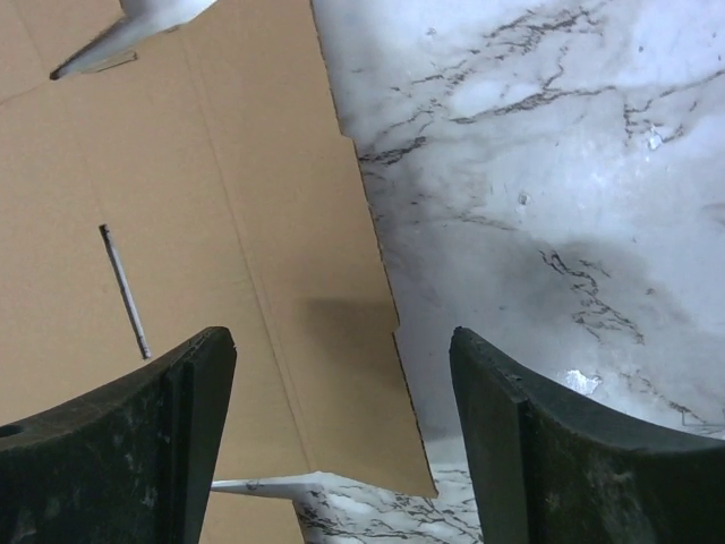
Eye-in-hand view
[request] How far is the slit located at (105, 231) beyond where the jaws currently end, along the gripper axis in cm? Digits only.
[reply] 6.8
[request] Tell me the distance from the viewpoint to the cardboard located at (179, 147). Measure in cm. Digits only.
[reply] 19.1
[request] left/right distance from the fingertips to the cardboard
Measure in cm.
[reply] 6.4 to the left
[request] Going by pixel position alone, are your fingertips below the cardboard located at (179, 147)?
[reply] yes
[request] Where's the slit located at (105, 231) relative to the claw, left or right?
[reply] left
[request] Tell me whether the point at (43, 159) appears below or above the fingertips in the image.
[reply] above
